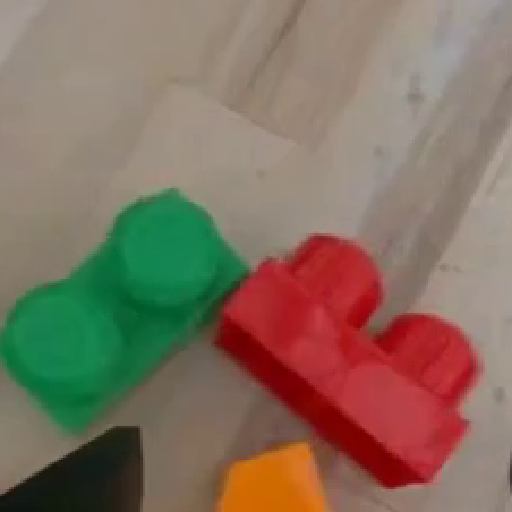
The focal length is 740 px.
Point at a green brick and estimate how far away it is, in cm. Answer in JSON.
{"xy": [98, 325], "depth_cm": 16.4}
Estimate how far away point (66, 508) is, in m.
0.08
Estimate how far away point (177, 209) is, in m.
0.17
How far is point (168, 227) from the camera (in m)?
0.17
